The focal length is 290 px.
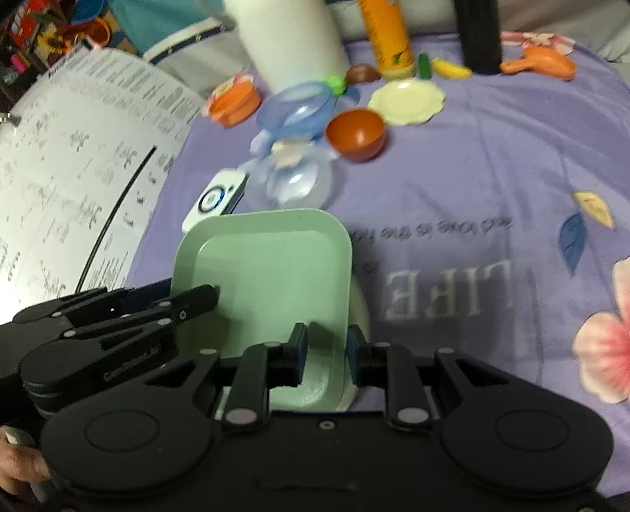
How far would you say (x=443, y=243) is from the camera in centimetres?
22.6

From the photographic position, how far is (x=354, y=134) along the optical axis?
11.89 inches

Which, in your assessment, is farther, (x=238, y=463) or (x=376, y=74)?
(x=376, y=74)

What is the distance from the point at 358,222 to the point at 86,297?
0.795ft

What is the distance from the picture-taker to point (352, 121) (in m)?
0.30

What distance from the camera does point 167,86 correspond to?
52.9cm

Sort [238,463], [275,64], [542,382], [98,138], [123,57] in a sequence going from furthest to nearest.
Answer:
[123,57]
[98,138]
[275,64]
[542,382]
[238,463]

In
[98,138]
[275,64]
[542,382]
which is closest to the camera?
[542,382]

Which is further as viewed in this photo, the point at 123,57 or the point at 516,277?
the point at 123,57

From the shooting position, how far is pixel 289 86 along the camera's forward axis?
39.3 centimetres

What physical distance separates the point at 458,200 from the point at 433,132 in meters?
0.10

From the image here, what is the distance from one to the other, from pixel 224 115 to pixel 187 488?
19.44 inches

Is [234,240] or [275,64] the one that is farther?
[275,64]

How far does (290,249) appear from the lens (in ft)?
0.62

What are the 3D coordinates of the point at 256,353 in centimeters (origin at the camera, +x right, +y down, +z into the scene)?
(-2.2, 3.0, 8.8)

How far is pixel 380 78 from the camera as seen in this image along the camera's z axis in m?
0.37

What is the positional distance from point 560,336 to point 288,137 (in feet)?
1.15

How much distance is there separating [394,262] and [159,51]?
0.73 metres

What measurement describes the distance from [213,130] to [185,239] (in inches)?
14.03

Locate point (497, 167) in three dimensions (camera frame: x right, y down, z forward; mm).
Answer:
(166, -89, 238)

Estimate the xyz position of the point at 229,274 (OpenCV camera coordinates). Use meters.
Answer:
(-0.067, 0.011, 0.194)

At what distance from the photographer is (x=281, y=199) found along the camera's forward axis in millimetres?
315

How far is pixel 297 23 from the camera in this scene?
30.1 cm
